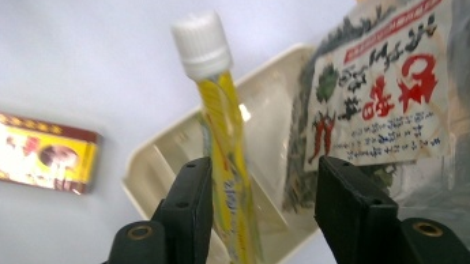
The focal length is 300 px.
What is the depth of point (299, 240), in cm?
23.9
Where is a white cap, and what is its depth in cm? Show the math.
Pixel: (198, 34)
Opposite edges: (192, 14), (212, 76)
Size in pixels = √((212 − 192)² + (76 − 14)²) = 65 px
Real size ≈ 2.4 cm
Depth = focal length × real size / size in pixels = 300 × 2.4 / 65 = 11.1 cm
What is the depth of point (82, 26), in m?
0.301
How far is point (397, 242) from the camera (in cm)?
6.8
